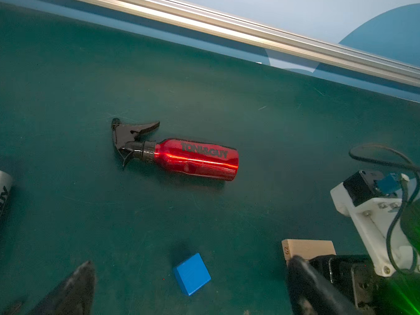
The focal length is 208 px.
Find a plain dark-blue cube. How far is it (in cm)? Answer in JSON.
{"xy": [192, 275], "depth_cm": 22.7}
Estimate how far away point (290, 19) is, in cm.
42.0
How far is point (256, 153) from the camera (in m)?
0.364
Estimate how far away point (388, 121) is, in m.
0.509
